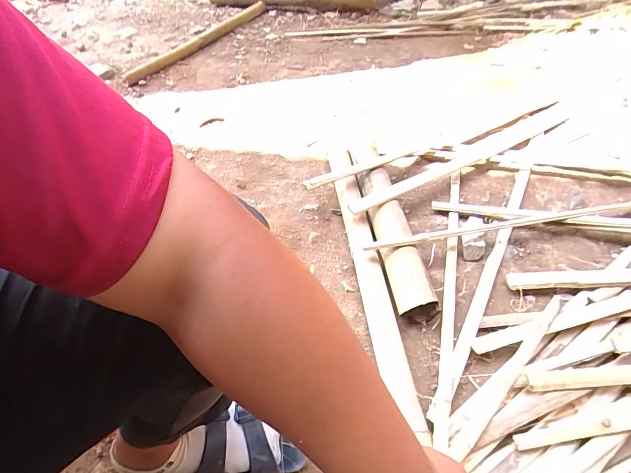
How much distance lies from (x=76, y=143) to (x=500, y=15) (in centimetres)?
223.8

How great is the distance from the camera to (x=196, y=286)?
21.2 centimetres

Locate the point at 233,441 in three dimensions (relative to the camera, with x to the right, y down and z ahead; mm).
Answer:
(-116, 287, 539)

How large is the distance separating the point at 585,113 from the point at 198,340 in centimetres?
138.4

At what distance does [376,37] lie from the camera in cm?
179.7

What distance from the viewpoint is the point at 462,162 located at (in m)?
0.940

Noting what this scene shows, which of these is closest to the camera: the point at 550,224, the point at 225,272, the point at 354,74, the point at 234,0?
the point at 225,272

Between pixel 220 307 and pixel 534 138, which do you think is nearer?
pixel 220 307

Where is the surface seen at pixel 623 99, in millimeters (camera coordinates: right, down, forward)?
(931, -416, 1234)

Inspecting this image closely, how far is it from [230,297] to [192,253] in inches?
1.26

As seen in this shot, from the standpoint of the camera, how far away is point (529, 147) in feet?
3.537

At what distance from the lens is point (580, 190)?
97.8cm

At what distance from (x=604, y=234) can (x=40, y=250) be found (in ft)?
3.273

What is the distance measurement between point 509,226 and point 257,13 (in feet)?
5.601

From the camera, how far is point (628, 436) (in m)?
0.570

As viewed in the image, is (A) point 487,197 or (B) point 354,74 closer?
(A) point 487,197

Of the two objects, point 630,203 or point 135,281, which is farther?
point 630,203

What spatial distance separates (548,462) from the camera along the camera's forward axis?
540 millimetres

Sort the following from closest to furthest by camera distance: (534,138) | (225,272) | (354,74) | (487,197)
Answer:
(225,272) < (487,197) < (534,138) < (354,74)

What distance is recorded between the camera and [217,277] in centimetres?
20.9

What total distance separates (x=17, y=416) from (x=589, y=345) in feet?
2.565

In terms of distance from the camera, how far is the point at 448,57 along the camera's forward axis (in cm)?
164.7

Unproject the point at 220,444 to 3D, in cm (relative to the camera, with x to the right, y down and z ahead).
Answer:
(-13.4, 28.9, 53.5)
